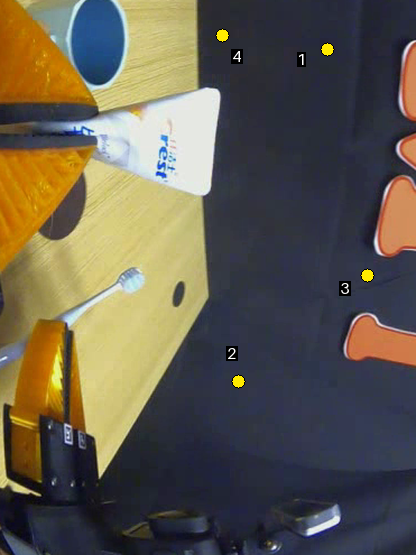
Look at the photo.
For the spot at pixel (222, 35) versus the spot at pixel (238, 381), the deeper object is the spot at pixel (238, 381).
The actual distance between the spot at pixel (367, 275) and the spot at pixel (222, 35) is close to 55.3 cm.
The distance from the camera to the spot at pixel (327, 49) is 44.7 cm.
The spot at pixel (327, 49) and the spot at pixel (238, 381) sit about 82.7 cm from each other.
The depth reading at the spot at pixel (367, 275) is 64.5 cm.
